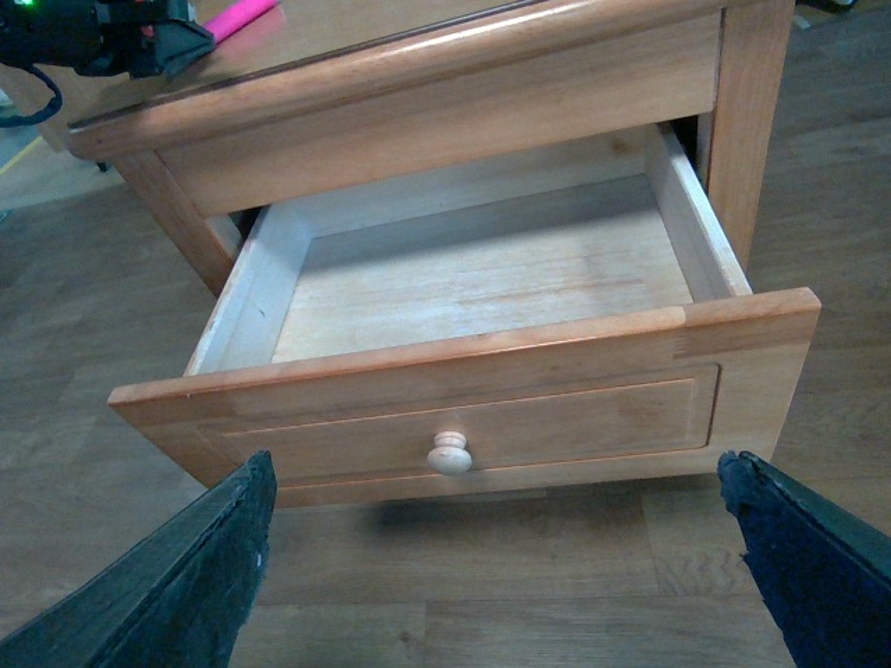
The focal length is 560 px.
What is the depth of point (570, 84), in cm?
34.0
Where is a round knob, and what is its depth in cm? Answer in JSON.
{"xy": [450, 459], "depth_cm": 30.6}
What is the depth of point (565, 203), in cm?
49.3
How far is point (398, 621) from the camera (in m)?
0.590
